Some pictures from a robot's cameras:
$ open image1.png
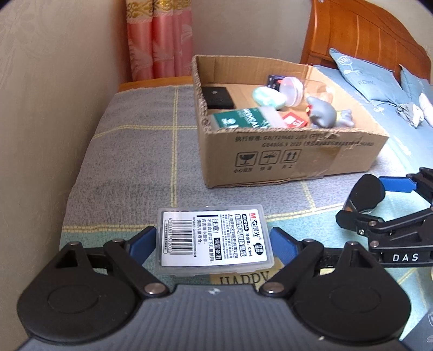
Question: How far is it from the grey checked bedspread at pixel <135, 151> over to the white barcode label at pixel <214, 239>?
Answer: roughly 16.9 centimetres

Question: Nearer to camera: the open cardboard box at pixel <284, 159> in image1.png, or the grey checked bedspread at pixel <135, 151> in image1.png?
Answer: the open cardboard box

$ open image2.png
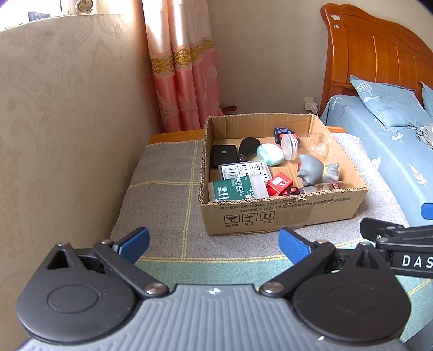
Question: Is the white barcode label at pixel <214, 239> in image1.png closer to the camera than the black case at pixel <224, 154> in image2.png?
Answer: yes

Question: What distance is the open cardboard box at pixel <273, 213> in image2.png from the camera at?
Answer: roughly 26.2 centimetres

